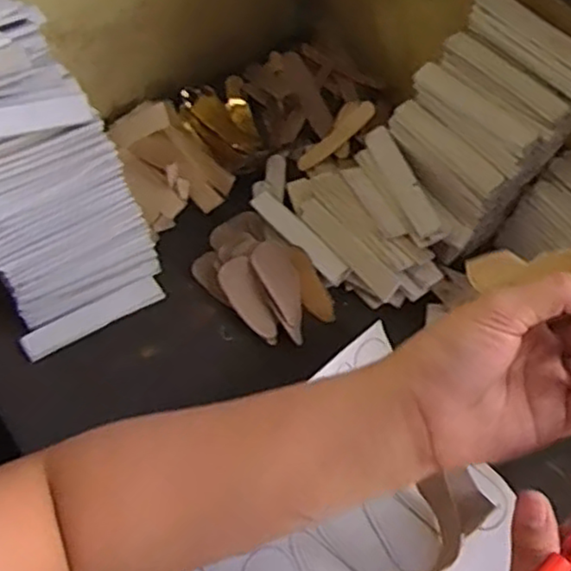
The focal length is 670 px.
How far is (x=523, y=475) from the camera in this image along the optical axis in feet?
1.741

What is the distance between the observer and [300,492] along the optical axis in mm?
325

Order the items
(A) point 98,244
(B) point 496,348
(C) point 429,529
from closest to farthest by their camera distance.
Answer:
(B) point 496,348 < (C) point 429,529 < (A) point 98,244

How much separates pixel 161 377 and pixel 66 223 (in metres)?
0.135

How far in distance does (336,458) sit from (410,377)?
5.1cm

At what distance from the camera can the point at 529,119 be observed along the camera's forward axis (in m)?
0.483

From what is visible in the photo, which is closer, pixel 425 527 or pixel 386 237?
pixel 425 527

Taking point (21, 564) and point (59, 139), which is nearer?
point (21, 564)

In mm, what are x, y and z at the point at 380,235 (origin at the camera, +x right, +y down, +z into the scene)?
(76, -40, 532)

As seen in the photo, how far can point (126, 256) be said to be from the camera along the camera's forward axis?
0.528 meters

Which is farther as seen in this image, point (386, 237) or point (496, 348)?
point (386, 237)

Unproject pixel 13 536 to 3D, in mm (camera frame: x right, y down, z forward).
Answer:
(-126, 116, 324)

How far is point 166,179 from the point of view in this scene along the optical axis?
0.563 m

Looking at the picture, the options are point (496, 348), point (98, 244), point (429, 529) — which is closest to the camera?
point (496, 348)

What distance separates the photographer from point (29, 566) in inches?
12.70

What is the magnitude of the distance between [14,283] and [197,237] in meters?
0.150

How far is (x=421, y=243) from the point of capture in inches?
20.79

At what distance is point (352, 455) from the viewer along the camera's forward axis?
0.314 m

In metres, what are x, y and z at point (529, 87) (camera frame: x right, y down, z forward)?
(0.179, -0.145, 0.480)

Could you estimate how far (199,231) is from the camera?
57.2cm

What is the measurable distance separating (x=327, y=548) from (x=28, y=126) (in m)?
0.349

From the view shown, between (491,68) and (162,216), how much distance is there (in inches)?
11.31

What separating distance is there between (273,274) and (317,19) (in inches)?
12.07
